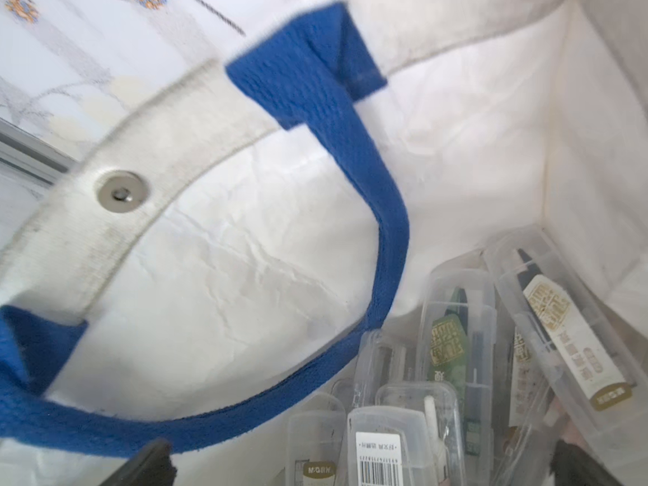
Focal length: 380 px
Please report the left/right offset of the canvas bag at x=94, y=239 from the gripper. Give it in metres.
0.095 metres left to line up with the canvas bag at x=94, y=239.

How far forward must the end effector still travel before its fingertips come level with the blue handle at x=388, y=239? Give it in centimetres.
About 11.1 centimetres along the axis.

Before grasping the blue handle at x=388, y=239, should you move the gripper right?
Yes.

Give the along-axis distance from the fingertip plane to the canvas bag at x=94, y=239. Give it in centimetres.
5.7 centimetres in the pointing direction.

